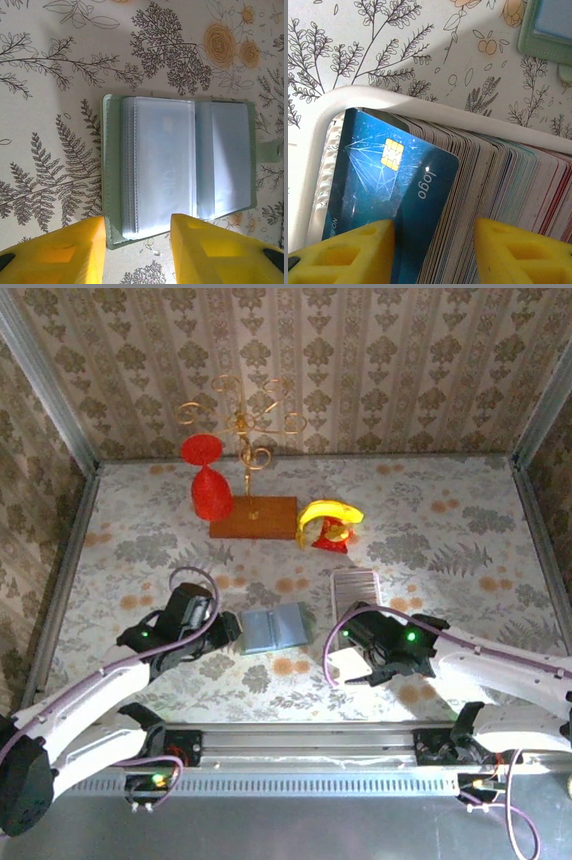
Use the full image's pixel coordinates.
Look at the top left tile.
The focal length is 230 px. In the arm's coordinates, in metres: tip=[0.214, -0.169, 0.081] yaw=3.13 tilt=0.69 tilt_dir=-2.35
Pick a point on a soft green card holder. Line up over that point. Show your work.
Soft green card holder: at (179, 154)
Spot straight below the gripper: (87, 196)
Error right in the image ≈ 0.067 m
Error up in the image ≈ 0.026 m
Image right, in the arm's axes = (cos(yaw), sin(yaw)) = (cos(3.13), sin(3.13)) = (-1.000, 0.012)
Image up, in the arm's axes = (-sin(yaw), cos(yaw)) = (-0.012, -1.000)
Move = error right × image right + error up × image up = 0.067 × (-1.000, 0.012) + 0.026 × (-0.012, -1.000) = (-0.067, -0.025) m
Goal = tip + move = (0.214, -0.169) + (-0.067, -0.025) = (0.147, -0.194) m
Length of the move = √((-0.067)² + (-0.025)²) = 0.072 m
Lined up already (within 0.02 m)? 0.072 ≥ 0.02, so no
